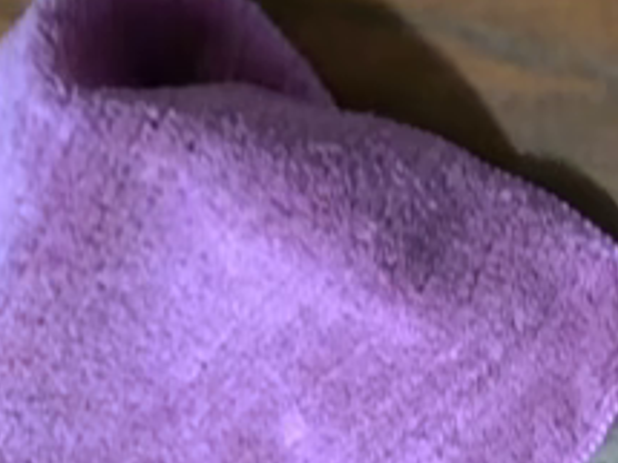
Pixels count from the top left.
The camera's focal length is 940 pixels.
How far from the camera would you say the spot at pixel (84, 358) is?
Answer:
221 millimetres.
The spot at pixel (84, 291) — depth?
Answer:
211 millimetres.
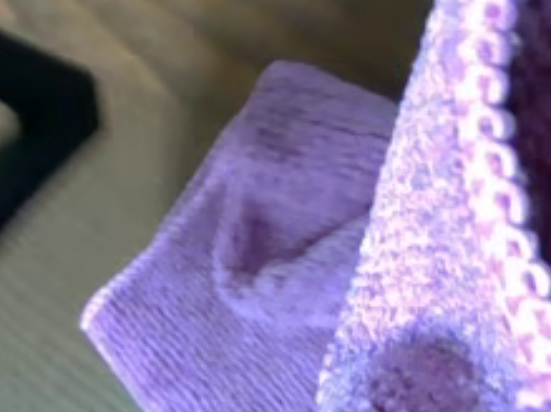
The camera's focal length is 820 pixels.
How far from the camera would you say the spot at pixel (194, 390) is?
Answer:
218 millimetres.
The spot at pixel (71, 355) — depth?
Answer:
243 millimetres.
